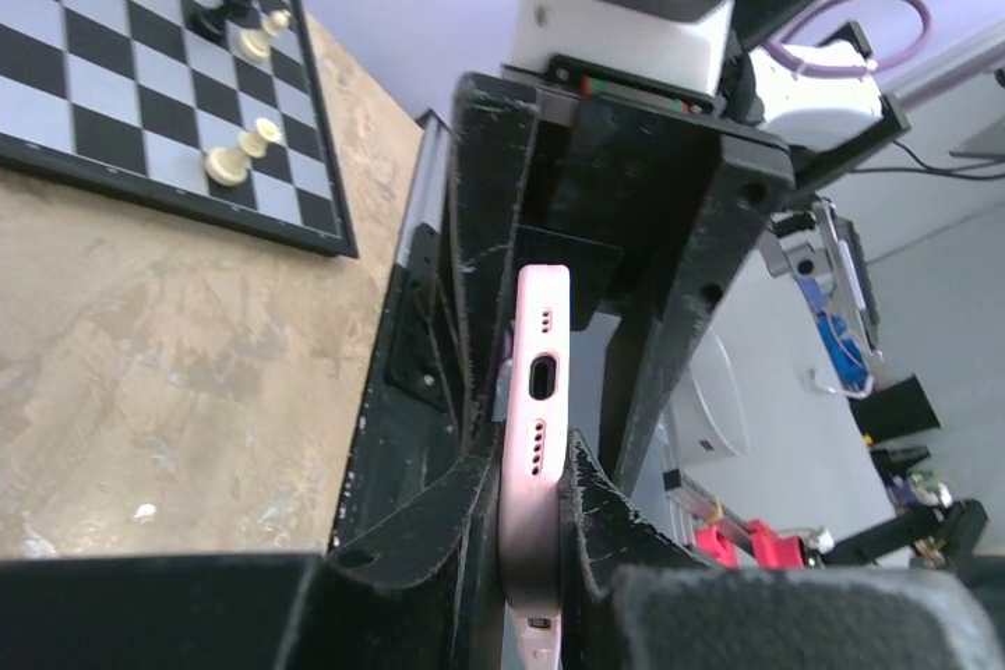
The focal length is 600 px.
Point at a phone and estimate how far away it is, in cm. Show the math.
Location: (531, 461)
Opposite edges: (503, 466), (563, 468)
Size in the image = sqrt((563 - 503)^2 + (468 - 466)^2) = 60 px
Actual size ≈ 1.1 cm
Depth = focal length * actual size / size in the image = 600 * 1.1 / 60 = 11.0 cm
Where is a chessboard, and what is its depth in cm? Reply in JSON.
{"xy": [108, 97], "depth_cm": 35.3}
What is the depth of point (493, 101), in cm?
14.7
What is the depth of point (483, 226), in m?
0.163
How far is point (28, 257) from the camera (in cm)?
30.2
